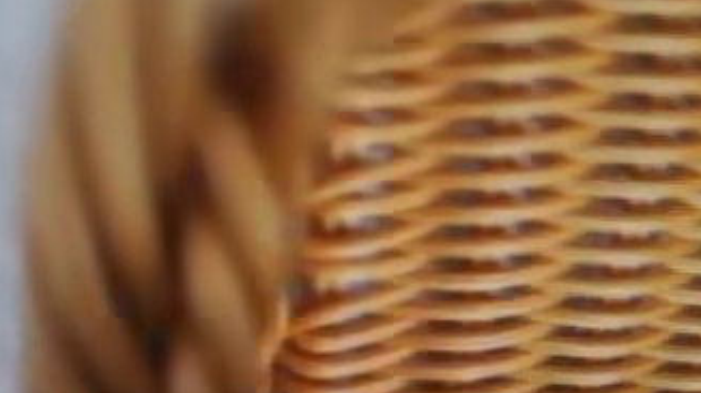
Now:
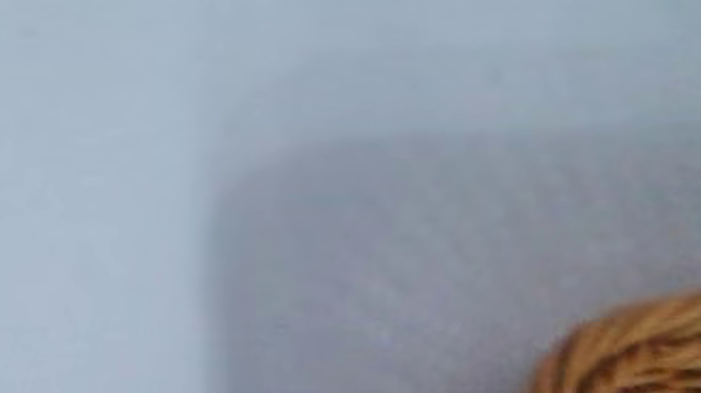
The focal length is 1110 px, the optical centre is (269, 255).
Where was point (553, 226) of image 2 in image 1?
out of view
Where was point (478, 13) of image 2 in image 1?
out of view
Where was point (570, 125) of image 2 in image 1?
out of view
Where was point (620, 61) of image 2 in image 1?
out of view
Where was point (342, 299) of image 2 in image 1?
out of view
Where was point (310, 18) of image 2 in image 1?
out of view
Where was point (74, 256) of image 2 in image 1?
out of view
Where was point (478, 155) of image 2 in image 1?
out of view
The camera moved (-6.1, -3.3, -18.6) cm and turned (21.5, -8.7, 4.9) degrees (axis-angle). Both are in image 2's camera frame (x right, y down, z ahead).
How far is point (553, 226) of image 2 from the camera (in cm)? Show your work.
Match in image 1: out of view, so can't triangulate
Estimated depth ~ 32.5 cm
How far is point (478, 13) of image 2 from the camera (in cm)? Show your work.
Match in image 1: out of view, so can't triangulate
Estimated depth ~ 31.6 cm
